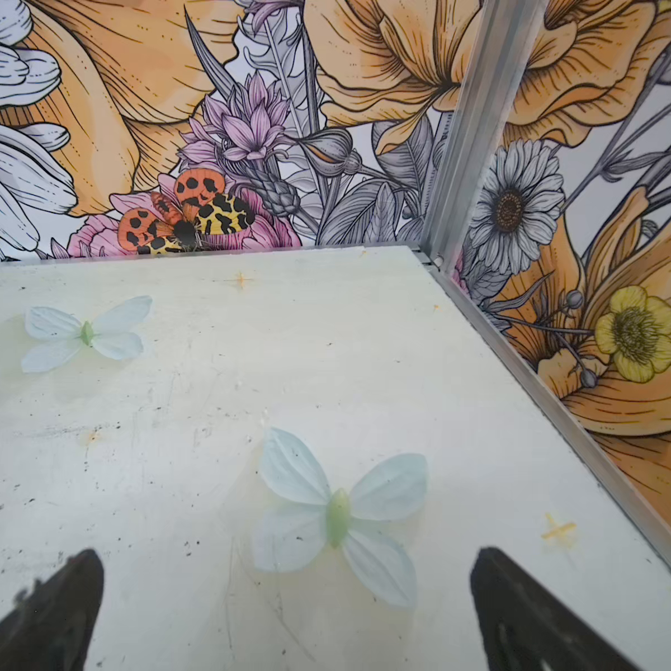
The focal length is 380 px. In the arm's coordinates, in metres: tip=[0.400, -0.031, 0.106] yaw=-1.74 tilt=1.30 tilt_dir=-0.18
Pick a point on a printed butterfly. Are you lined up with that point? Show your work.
Printed butterfly: pixel (211, 213)
Spot straight below the gripper: (281, 657)
Error right in the image ≈ -0.085 m
Error up in the image ≈ 0.377 m
Image right, in the arm's axes = (cos(yaw), sin(yaw)) = (cos(-1.74), sin(-1.74)) = (-0.168, -0.986)
Image up, in the arm's axes = (-sin(yaw), cos(yaw)) = (0.986, -0.168)
Move = error right × image right + error up × image up = -0.085 × (-0.168, -0.986) + 0.377 × (0.986, -0.168) = (0.386, 0.020) m
New position = tip + move = (0.400, -0.031) + (0.386, 0.020) = (0.786, -0.011) m
Length of the move = √(0.386² + 0.020²) = 0.387 m
Lined up (within 0.02 m)? 0.387 ≥ 0.02, so no
